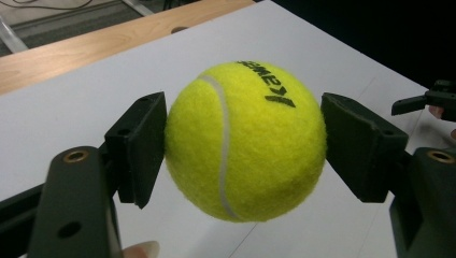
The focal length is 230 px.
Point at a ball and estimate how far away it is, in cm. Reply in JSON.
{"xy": [245, 141], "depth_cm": 6.5}
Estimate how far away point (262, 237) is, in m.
0.222
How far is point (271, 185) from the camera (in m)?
0.068
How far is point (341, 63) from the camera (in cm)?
44.7
